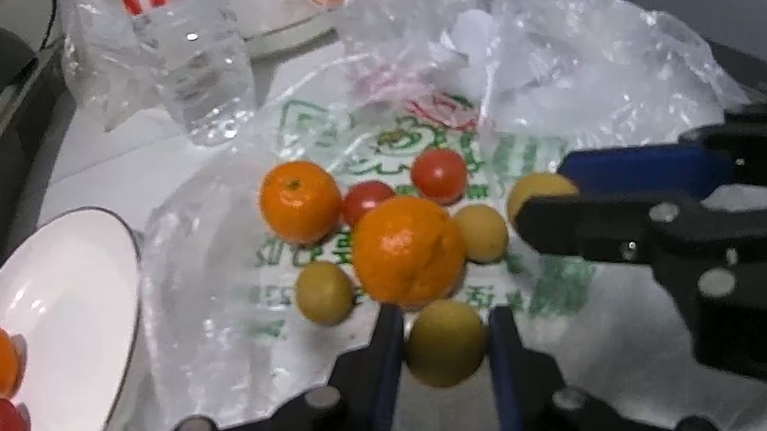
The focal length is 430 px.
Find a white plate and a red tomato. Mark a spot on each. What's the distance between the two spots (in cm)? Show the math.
White plate: pixel (84, 320), depth ≈ 16.8 cm
Red tomato: pixel (366, 195), depth ≈ 19.3 cm
Difference across the image ≈ 17.7 cm
Depth difference = 19.3 - 16.8 = 2.5 cm
Total distance = √(difference across the image² + depth difference²) = √(17.7² + 2.5²) = 17.9 cm
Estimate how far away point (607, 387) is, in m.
0.144
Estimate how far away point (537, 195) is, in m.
0.122
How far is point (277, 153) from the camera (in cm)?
21.0
